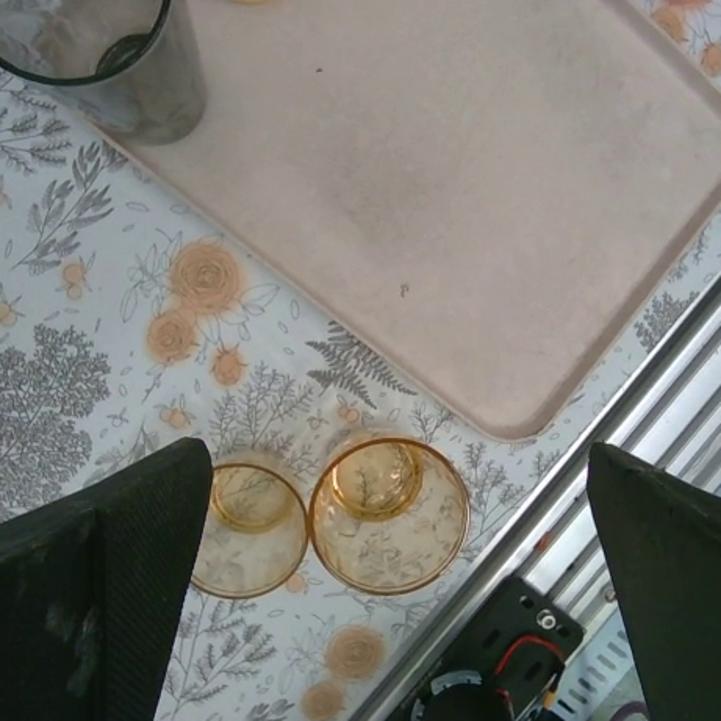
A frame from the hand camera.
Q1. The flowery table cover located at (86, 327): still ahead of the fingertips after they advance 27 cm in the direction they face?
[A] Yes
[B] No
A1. [B] No

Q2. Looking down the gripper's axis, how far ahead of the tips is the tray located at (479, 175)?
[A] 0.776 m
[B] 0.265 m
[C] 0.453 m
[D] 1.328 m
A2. [B] 0.265 m

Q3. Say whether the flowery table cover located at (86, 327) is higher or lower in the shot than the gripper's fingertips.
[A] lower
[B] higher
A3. [B] higher

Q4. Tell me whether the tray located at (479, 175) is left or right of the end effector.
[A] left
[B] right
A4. [B] right

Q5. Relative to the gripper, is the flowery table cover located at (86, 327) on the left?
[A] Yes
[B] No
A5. [A] Yes

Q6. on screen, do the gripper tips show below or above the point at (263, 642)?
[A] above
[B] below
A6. [A] above

